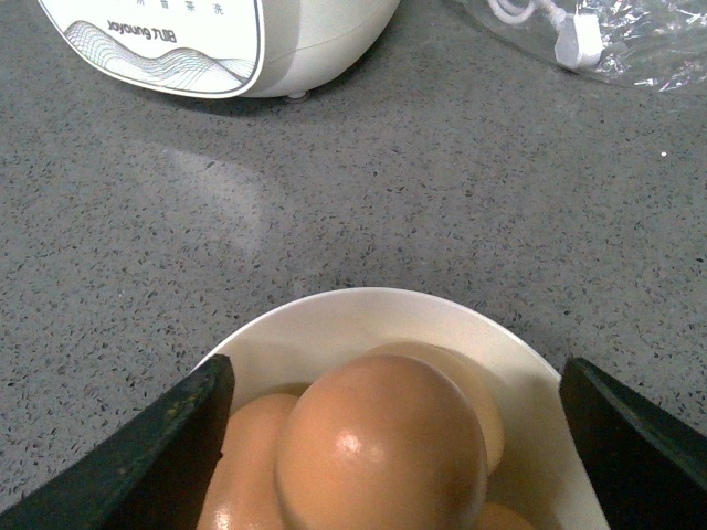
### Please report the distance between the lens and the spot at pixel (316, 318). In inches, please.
~5.3 in.

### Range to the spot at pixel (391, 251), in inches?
~8.2 in.

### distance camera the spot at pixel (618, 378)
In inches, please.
~6.6 in.

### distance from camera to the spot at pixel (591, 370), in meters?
~0.092 m.

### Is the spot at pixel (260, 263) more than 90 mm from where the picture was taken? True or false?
True.

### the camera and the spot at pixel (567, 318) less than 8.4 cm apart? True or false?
False.

